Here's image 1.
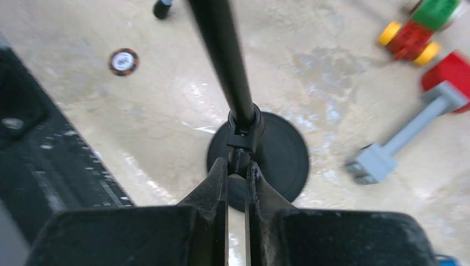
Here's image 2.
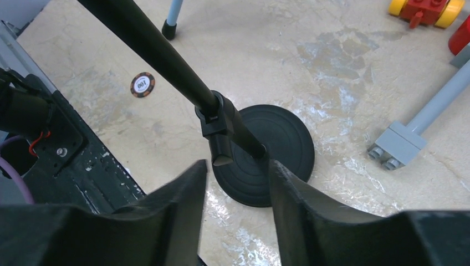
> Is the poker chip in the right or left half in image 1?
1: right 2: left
2
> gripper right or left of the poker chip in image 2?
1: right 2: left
1
